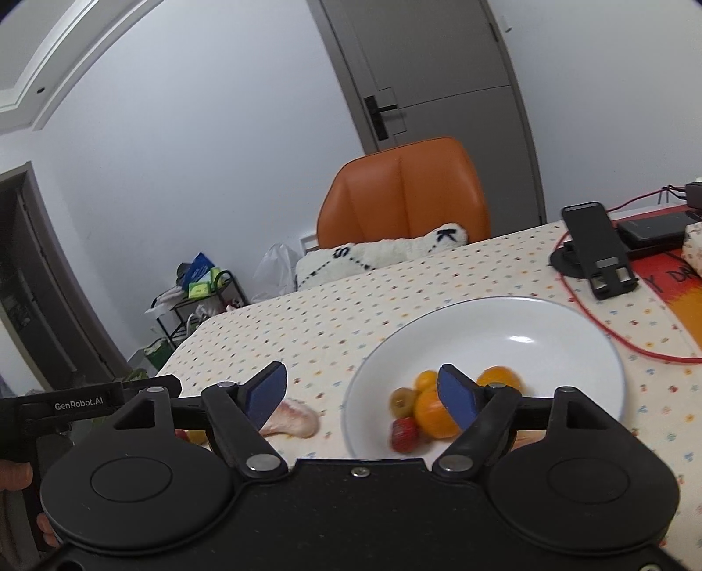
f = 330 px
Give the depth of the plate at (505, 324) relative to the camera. I'd say 27.0 cm.
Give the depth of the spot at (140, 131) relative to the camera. I'd say 152.9 cm.
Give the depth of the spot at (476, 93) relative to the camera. I'd say 135.2 cm.
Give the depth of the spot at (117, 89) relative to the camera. I'd say 137.9 cm.
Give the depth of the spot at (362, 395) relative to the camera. I'd say 24.7 cm.
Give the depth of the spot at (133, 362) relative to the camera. I'd say 226.0 cm.
